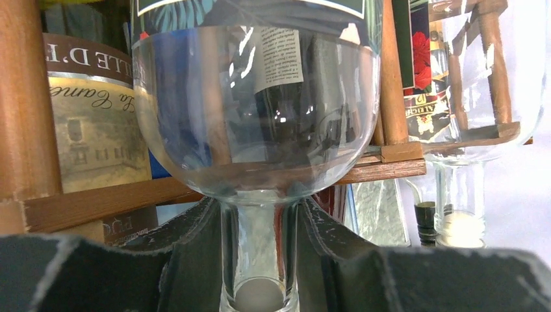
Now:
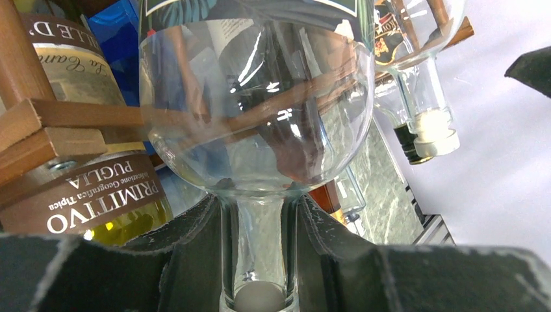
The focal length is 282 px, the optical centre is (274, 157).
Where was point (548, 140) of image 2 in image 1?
out of view
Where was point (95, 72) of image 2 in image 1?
[122, 108]
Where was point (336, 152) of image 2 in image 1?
moved
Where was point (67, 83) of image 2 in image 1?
[88, 122]
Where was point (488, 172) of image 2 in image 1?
hidden
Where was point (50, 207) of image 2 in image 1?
hidden
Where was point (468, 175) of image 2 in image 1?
hidden
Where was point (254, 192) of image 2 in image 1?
moved
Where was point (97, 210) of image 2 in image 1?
hidden
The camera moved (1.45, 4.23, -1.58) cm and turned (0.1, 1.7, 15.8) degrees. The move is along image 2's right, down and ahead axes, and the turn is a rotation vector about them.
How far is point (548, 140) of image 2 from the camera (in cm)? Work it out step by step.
Match in image 1: out of view, so can't triangulate
Depth ≈ 39.4 cm
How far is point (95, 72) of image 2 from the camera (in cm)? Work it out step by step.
Match in image 1: (122, 108)
Lens distortion: small
Corrected for the turn = (122, 108) rotated by (-0.1, -1.7, -15.8) degrees = (103, 153)
Disparity in y = 153 − 72 = 81 px
Pixels from centre = 153 − 157 = -4 px
Depth = (focal length × move down − pixels from centre × move ahead) / disparity = (282 × 4.23 − (-4) × (-1.58)) / 81 = (1192.86 − 6.32) / 81 = 1186.54 / 81 = 14.6 cm
